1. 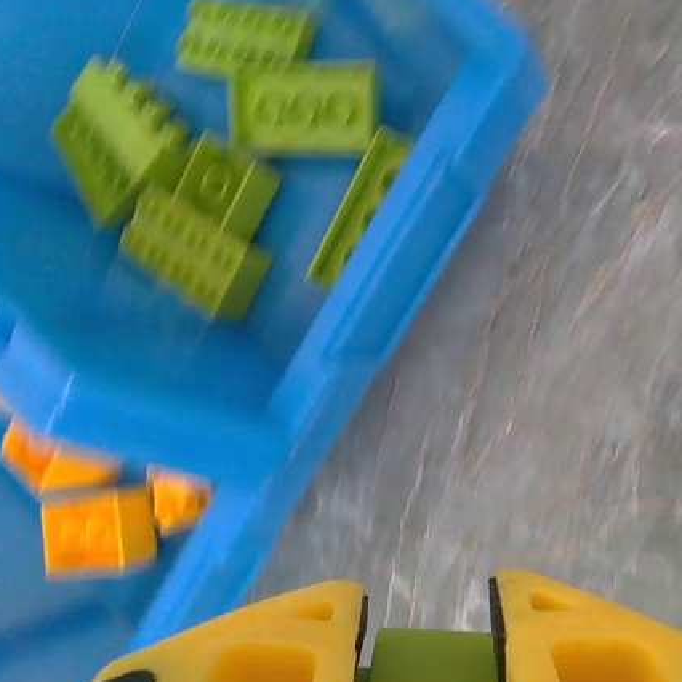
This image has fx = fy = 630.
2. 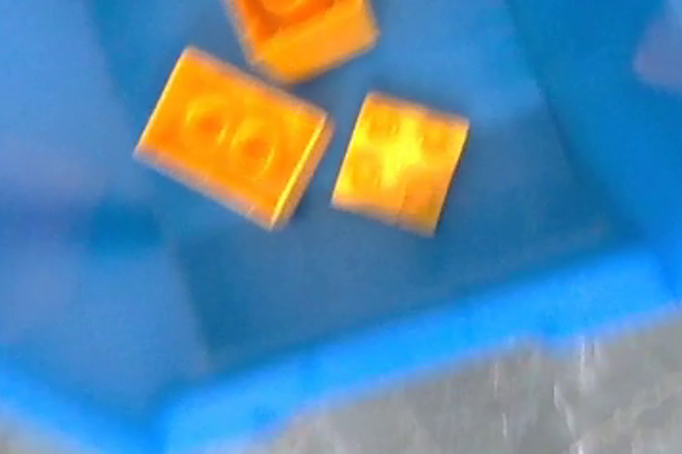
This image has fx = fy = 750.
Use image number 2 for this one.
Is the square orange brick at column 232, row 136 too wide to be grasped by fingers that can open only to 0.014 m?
Yes
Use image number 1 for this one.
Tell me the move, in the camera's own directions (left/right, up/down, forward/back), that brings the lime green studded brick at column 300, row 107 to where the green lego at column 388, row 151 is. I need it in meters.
right by 0.037 / down by 0.022 / back by 0.013
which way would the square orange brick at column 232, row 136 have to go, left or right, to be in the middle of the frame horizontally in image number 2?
right
